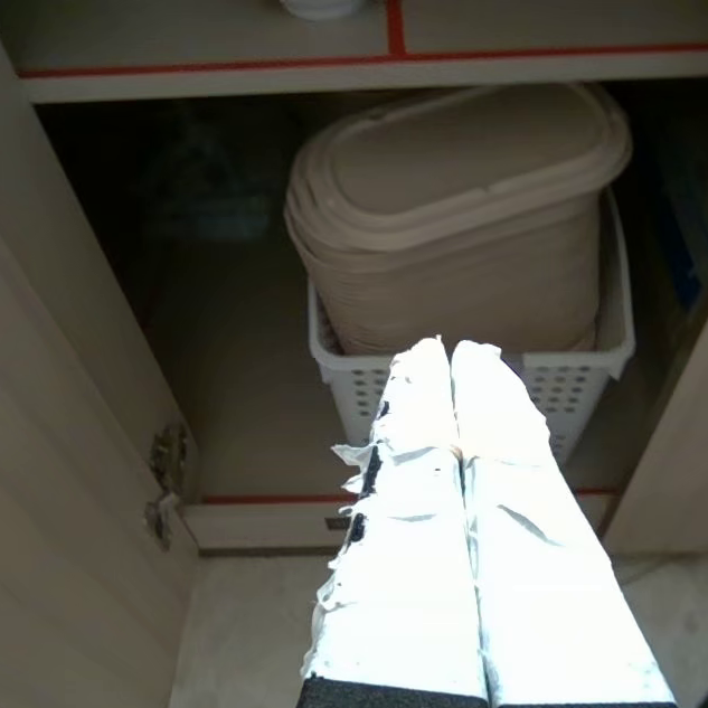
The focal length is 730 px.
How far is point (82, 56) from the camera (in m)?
0.425
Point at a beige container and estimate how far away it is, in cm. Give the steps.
Location: (444, 214)
Opposite edges: (288, 222), (599, 217)
Apparent size = √((599 - 288)² + (222 - 217)²) = 311 px
True size ≈ 22.8 cm
Depth = focal length · true size / apparent size = 730 · 22.8 / 311 = 53.5 cm
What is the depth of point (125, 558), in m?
0.559
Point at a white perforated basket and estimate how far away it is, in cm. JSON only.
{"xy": [563, 376], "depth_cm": 58.4}
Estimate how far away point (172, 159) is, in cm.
94.5
